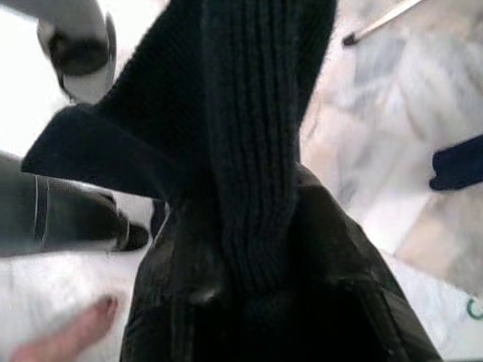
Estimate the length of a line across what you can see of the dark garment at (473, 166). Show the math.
Physical span: about 9.1 cm
Edges: (467, 141), (477, 182)
Span in pixels = sqrt((477 - 467)^2 + (182 - 141)^2) = 42 px
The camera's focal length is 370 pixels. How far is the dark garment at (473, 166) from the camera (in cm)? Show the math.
Distance from the camera = focal length * physical span / span in pixels = 370 * 9.1 / 42 = 80.2 cm
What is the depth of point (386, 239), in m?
0.906
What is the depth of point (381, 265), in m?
0.063
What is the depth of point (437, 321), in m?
0.895
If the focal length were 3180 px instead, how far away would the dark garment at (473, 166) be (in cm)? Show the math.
Distance from the camera = focal length * physical span / span in pixels = 3180 * 9.1 / 42 = 689.0 cm
